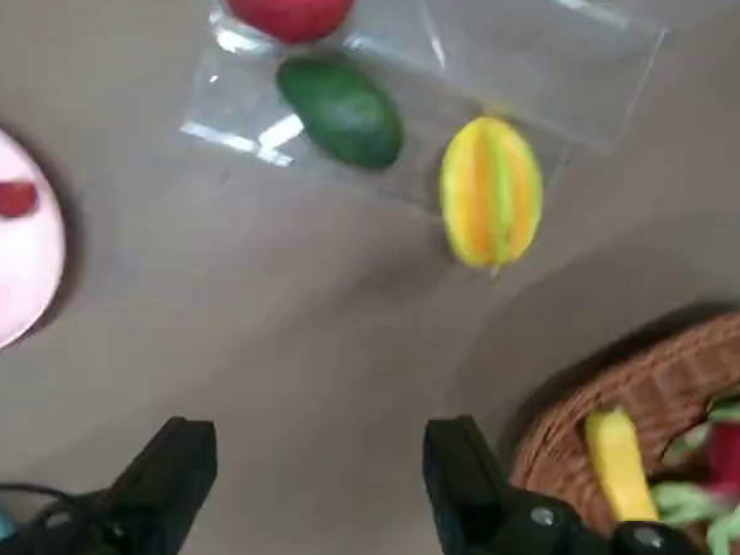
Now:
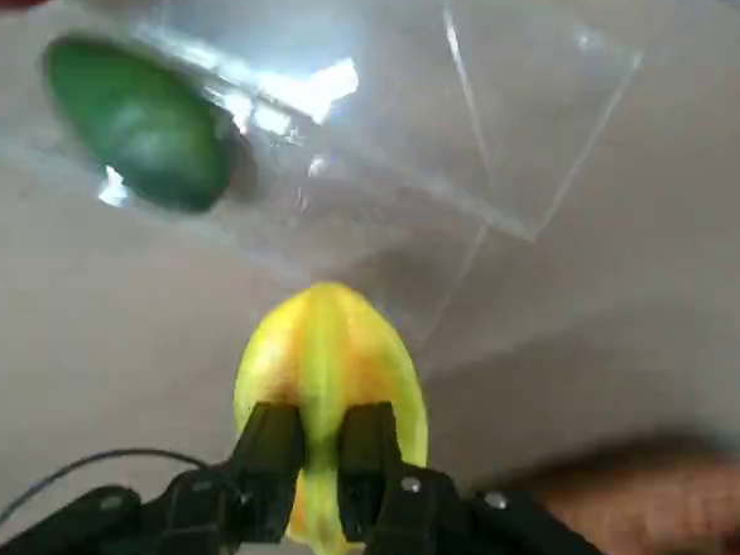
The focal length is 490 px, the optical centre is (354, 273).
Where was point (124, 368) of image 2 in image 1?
[301, 305]
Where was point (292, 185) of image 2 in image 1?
[420, 151]
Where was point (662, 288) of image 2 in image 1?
[684, 197]
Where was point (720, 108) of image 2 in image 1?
[708, 63]
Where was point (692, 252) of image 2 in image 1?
[702, 168]
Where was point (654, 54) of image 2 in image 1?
[659, 32]
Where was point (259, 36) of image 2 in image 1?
[392, 48]
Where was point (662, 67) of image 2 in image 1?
[665, 40]
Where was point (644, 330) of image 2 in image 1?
[676, 230]
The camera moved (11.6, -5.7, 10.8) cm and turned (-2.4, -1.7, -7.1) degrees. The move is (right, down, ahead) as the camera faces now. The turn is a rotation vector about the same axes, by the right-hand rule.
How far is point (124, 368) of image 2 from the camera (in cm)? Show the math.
Same point in image 1: (301, 305)
Lens distortion: small
With the camera's turn undone = (301, 305) rotated by (2.4, 1.7, 7.1) degrees = (313, 279)
Disparity in x = 313 - 124 = 189 px
Pixels from centre = 313 - 354 = -41 px
Depth = (focal length * move right - pixels from centre * move ahead) / disparity = (490 * 11.6 - (-41) * 10.8) / 189 = (5684 - (-442.8)) / 189 = 6126.8 / 189 = 32.4 cm
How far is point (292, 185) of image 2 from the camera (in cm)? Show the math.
Same point in image 1: (420, 151)
Lens distortion: small
With the camera's turn undone = (420, 151) rotated by (2.4, 1.7, 7.1) degrees = (452, 139)
Disparity in x = 452 - 292 = 160 px
Pixels from centre = 452 - 354 = 98 px
Depth = (focal length * move right - pixels from centre * move ahead) / disparity = (490 * 11.6 - 98 * 10.8) / 160 = (5684 - 1058.4) / 160 = 4625.6 / 160 = 28.9 cm
